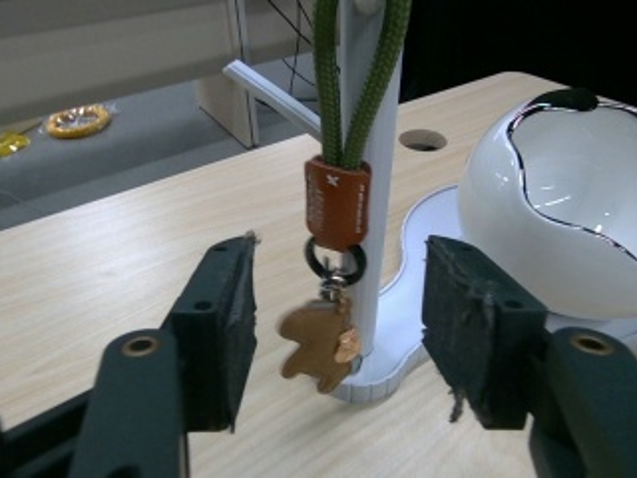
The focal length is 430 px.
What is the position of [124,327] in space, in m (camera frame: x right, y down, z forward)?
(-0.131, 0.060, 0.287)

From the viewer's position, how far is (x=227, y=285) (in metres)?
0.082

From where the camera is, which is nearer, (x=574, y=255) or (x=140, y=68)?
(x=574, y=255)

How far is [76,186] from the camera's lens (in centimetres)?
166.3

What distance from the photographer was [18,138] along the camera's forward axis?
198.4 centimetres

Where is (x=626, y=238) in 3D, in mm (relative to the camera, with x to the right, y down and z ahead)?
(204, -1, 290)

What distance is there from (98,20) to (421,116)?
1279mm

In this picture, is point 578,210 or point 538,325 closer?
point 538,325

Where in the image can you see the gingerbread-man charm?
(317,345)

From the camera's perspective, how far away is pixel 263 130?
179.6cm

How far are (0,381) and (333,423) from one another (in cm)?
20.4

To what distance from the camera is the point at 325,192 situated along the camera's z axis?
0.155 metres

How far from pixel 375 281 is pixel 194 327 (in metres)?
0.148

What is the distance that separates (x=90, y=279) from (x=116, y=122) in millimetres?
2075

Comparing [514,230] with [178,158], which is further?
[178,158]

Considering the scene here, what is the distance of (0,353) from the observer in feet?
0.895

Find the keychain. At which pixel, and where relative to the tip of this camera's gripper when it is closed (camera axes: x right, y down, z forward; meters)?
(337, 206), offset (0.000, -0.019, 0.042)

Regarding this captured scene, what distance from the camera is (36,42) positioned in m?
1.286

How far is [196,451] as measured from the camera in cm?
22.1
